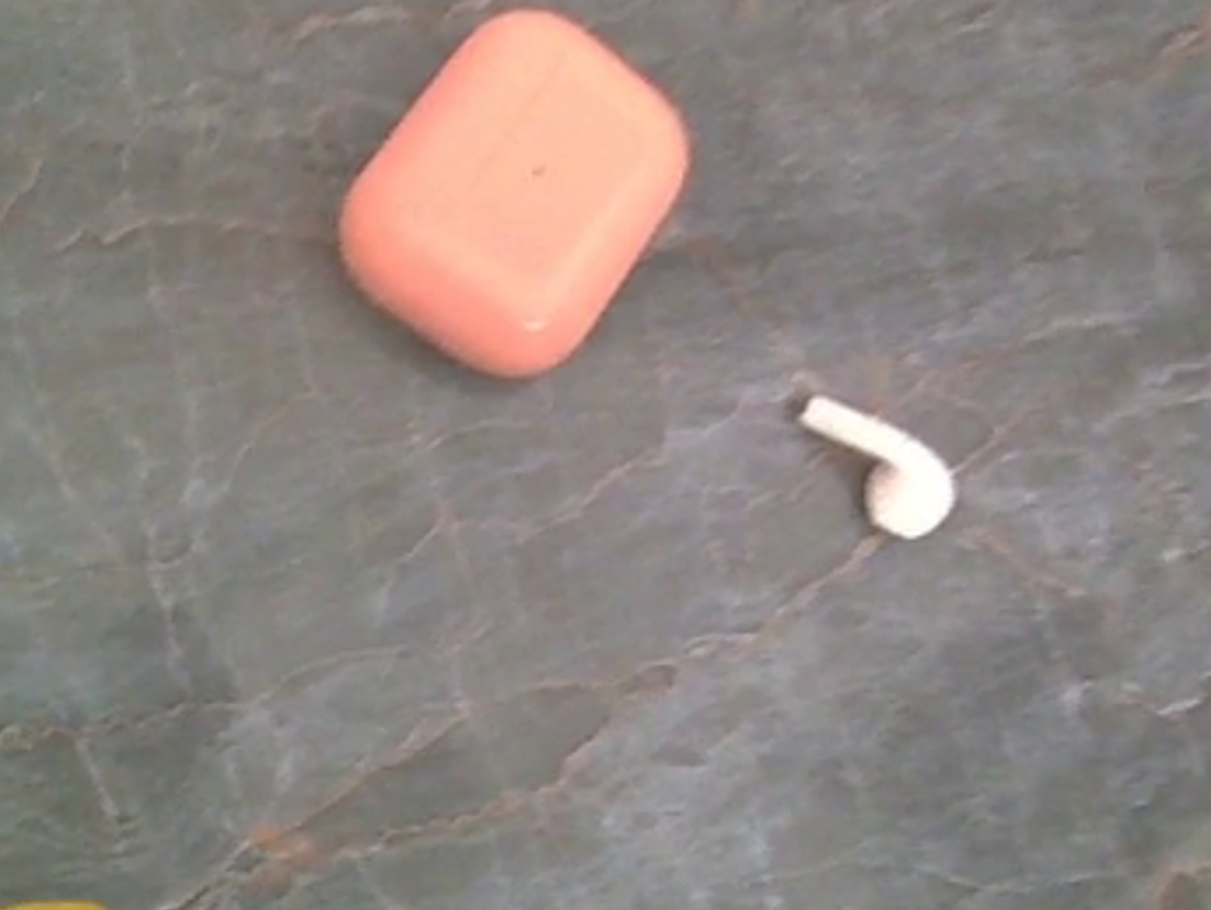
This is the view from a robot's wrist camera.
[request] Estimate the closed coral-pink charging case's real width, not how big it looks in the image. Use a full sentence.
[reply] The closed coral-pink charging case has a width of 4.4 centimeters.
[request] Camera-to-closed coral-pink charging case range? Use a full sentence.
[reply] From where the picture was taken, the closed coral-pink charging case is about 22.2 centimeters away.
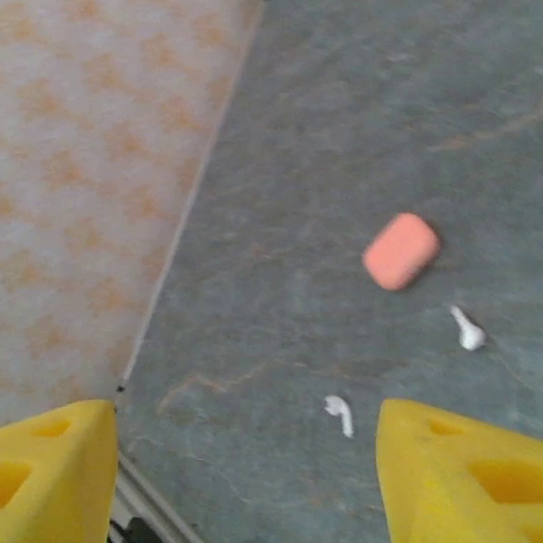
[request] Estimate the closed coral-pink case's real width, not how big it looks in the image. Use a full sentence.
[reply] The closed coral-pink case has a width of 6.1 centimeters.
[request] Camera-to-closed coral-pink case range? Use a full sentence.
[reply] From where the picture was taken, the closed coral-pink case is about 42.4 centimeters away.
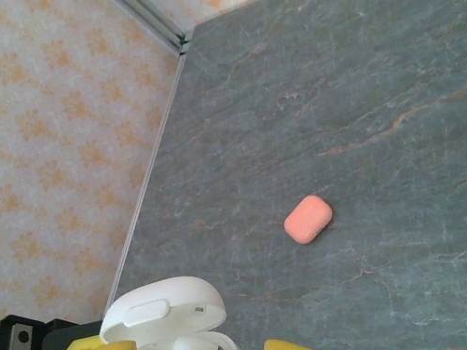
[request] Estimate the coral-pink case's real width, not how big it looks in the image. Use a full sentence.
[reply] The coral-pink case has a width of 4.3 centimeters.
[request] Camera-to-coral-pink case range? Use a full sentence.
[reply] From where the picture was taken, the coral-pink case is about 45.0 centimeters away.
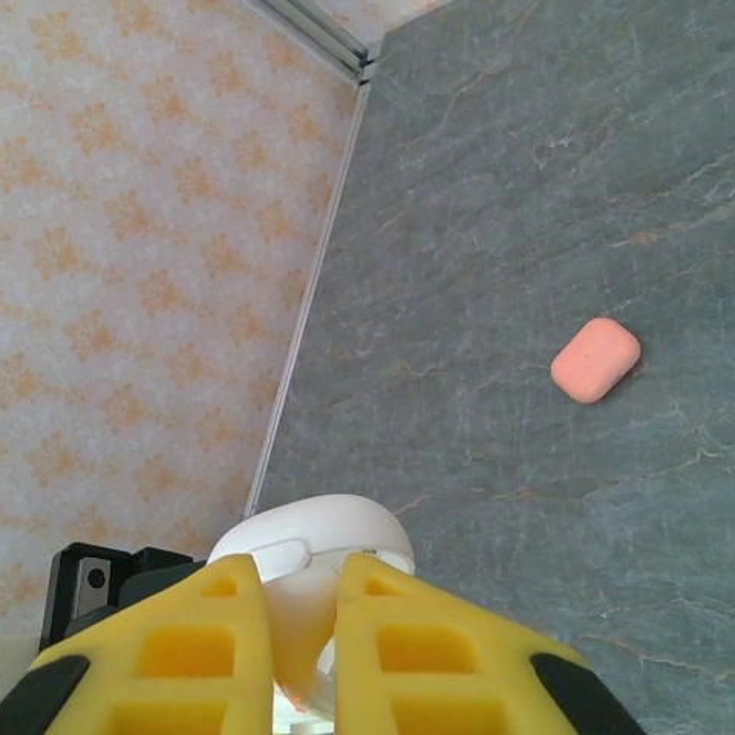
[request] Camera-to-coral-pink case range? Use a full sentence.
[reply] From where the picture was taken, the coral-pink case is about 42.0 centimeters away.
